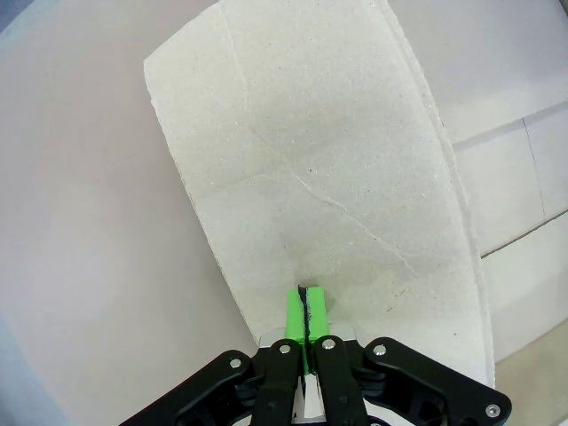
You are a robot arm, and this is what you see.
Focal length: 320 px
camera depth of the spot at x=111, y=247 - 251 mm
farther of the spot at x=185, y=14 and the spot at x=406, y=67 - the spot at x=185, y=14
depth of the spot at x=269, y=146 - 144 mm
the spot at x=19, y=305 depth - 279 mm
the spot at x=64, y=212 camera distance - 249 mm
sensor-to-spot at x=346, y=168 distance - 134 mm
